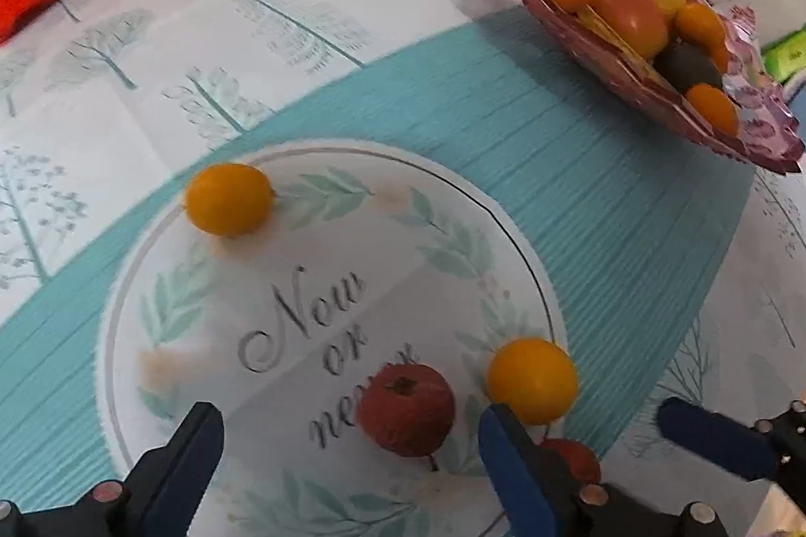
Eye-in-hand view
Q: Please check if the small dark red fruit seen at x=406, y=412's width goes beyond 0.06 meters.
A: no
